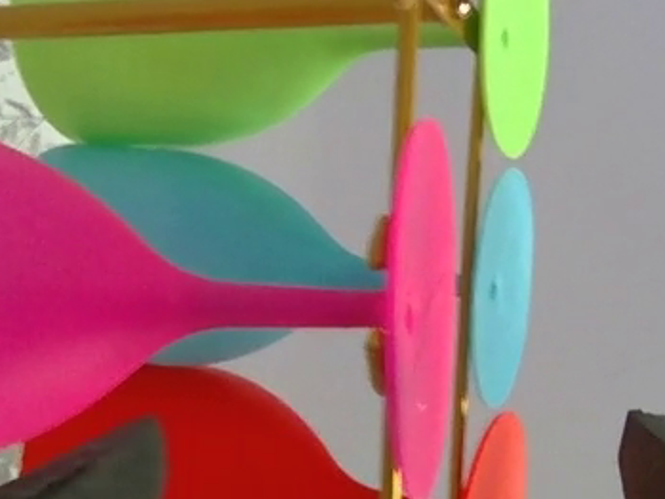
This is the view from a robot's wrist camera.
### am i right that the point at <86, 275> is further from camera than the point at <616, 206>
nope

### From the point at <582, 191>, how far is the point at <423, 19>? Tell me briefly.
approx 47.4 cm

### Kindly provide the distance between the point at <86, 275> and the point at <500, 324>. Answer in a sentence.
It's about 13.9 cm.

### Need depth of the point at <500, 324> from the camera. Answer in a sentence.
It's roughly 26.2 cm from the lens.

### For my depth test, please say which of the point at <178, 191> and the point at <423, 19> is the farther object. Answer in a sentence.
The point at <178, 191> is the more distant one.

### Could you check if the point at <544, 179> is closer to the camera than 40 cm?
nope

